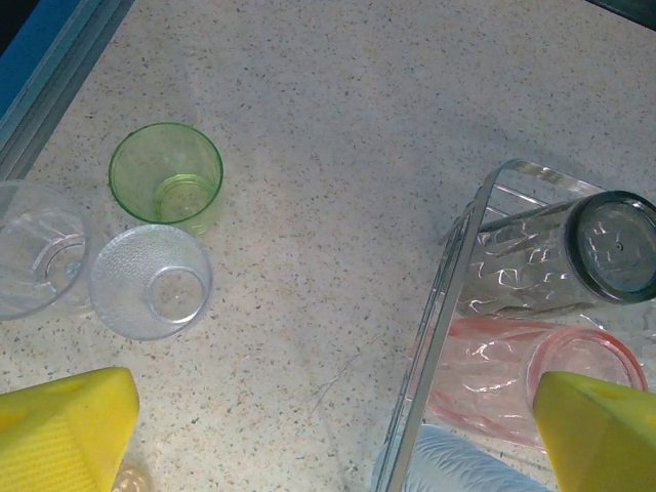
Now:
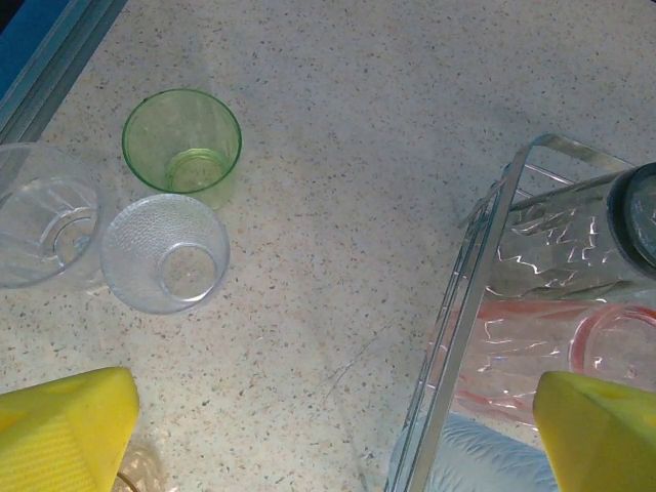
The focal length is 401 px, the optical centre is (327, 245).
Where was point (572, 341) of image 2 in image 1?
[530, 363]
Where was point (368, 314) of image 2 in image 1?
[351, 330]
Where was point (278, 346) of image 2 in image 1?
[264, 364]
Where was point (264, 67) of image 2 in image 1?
[248, 92]
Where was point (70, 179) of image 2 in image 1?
[60, 211]
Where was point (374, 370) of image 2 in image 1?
[358, 385]
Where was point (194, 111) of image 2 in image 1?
[178, 141]
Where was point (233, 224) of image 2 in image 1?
[219, 247]
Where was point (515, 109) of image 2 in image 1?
[492, 126]
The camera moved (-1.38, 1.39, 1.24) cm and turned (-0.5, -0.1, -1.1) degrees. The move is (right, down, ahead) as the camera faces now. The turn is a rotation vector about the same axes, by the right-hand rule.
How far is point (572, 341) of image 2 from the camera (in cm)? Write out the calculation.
Match in image 1: (530, 363)
Lens distortion: small
Corrected for the turn = (530, 363) rotated by (0.5, 0.1, 1.1) degrees = (528, 363)
Disparity in x = 528 - 572 = -44 px
Pixels from centre = 528 - 327 = 201 px
Depth = (focal length · move right - pixels from centre · move ahead) / disparity = (401 · (-1.38) - 201 · 1.24) / (-44) = (-553.38 - 249.24) / (-44) = -802.62 / (-44) = 18.2 cm
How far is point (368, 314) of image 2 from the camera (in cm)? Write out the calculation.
Match in image 1: (351, 330)
Lens distortion: small
Corrected for the turn = (351, 330) rotated by (0.5, 0.1, 1.1) degrees = (350, 327)
Disparity in x = 350 - 368 = -18 px
Pixels from centre = 350 - 327 = 23 px
Depth = (focal length · move right - pixels from centre · move ahead) / disparity = (401 · (-1.38) - 23 · 1.24) / (-18) = (-553.38 - 28.52) / (-18) = -581.9 / (-18) = 32.3 cm
